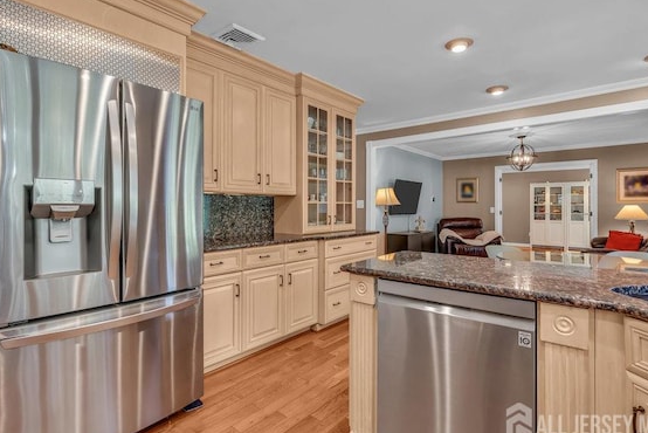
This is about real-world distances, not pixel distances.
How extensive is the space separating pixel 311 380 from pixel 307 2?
2512 mm

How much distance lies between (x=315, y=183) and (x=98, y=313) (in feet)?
8.01

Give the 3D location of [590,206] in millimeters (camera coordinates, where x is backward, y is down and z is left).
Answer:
(-7436, -222, -5637)

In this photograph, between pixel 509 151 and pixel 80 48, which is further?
pixel 509 151

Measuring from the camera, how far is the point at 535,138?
21.9 ft

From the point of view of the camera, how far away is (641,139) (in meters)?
6.72

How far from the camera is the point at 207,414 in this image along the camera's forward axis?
2.06 metres

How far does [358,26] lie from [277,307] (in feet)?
7.53

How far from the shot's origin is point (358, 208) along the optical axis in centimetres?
570

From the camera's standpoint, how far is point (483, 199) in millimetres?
8626

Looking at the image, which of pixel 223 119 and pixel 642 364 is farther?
pixel 223 119

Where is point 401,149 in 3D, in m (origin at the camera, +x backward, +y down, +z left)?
(-7.12, -1.40, -1.60)

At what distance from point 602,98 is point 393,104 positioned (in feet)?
7.18

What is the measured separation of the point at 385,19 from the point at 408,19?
0.16 m

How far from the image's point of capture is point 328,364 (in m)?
2.71

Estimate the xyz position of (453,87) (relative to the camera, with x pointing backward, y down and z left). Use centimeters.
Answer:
(-367, -138, -137)

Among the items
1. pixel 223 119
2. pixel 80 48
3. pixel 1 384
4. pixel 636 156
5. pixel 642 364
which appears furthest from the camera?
pixel 636 156

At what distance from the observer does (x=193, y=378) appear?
2.04 meters

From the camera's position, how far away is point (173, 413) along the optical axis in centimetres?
203

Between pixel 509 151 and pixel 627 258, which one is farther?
pixel 509 151

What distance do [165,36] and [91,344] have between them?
1.79 metres

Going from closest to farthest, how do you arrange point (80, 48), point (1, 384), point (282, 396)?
point (1, 384) → point (80, 48) → point (282, 396)

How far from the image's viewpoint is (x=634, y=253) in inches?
96.7
